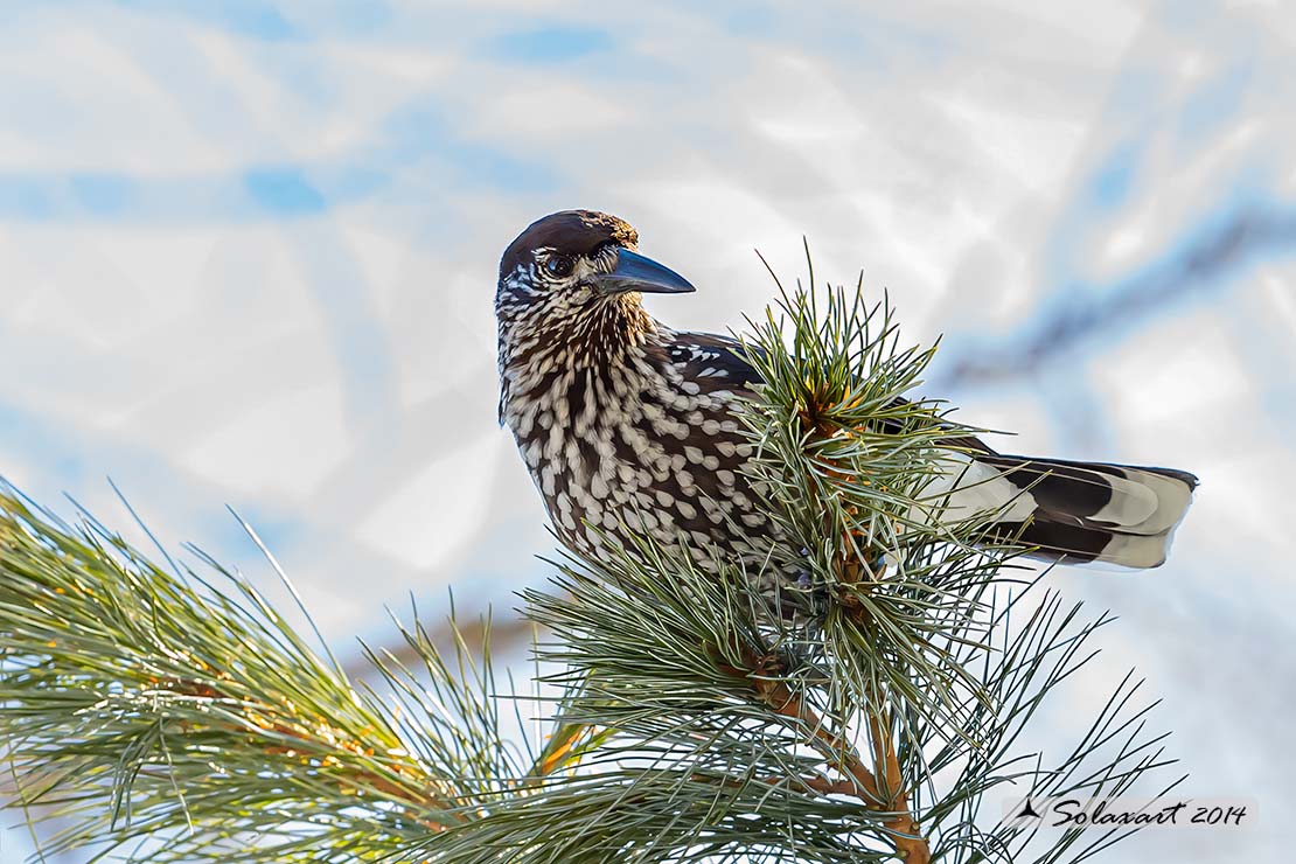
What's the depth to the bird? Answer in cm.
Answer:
64.6
